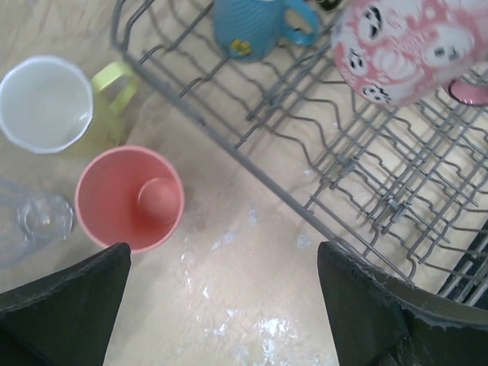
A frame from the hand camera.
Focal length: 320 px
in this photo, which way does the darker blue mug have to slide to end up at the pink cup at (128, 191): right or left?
left
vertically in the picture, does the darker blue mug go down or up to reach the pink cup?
down
